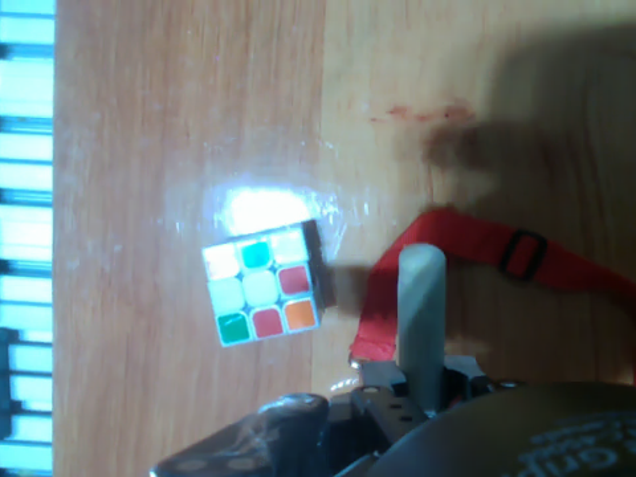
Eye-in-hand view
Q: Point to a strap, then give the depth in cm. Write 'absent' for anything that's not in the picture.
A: <571, 286>, 36 centimetres
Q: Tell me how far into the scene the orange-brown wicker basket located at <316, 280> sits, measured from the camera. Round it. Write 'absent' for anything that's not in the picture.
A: absent
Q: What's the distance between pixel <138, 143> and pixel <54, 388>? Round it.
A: Somewhere around 17 centimetres.
